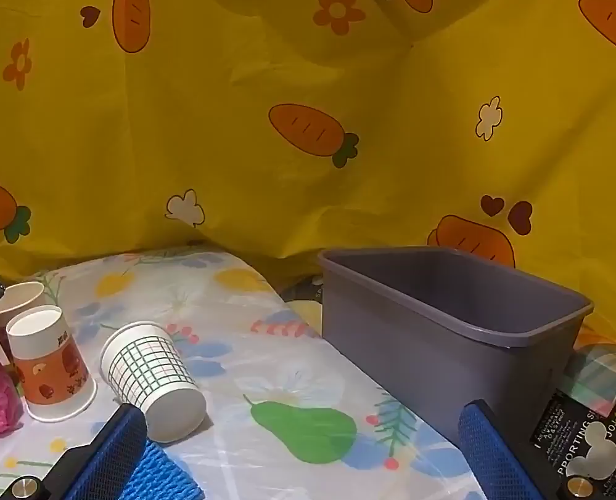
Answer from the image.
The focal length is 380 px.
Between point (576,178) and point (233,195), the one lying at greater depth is point (233,195).
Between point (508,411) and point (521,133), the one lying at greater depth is point (521,133).
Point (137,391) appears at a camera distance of two hundred twenty-four millimetres.
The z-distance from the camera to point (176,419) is two hundred thirty-one millimetres.
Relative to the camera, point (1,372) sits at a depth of two hundred twenty-eight millimetres.
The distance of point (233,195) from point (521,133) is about four hundred forty-three millimetres.
